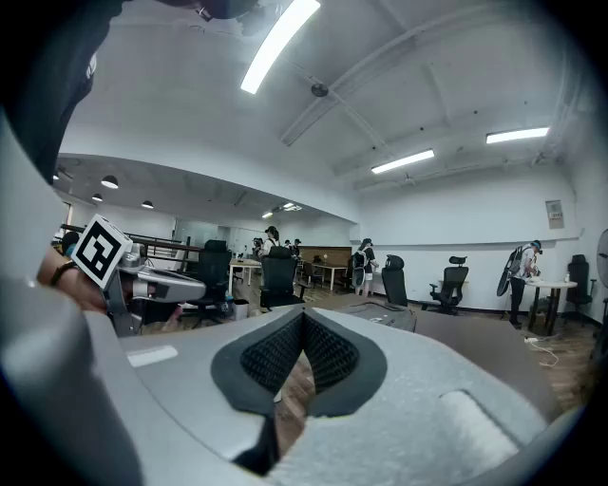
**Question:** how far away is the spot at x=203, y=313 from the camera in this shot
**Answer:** 148 centimeters, roughly.

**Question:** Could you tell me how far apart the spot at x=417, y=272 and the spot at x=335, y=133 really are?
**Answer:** It comes to 361 centimeters.

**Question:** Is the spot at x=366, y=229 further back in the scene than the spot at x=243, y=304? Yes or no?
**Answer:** Yes

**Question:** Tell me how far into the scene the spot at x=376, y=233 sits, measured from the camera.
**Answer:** Depth: 378 centimeters.

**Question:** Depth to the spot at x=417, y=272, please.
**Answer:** Maybe 285 centimeters.

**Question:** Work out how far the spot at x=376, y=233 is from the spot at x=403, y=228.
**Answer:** Straight line: 76 centimeters.

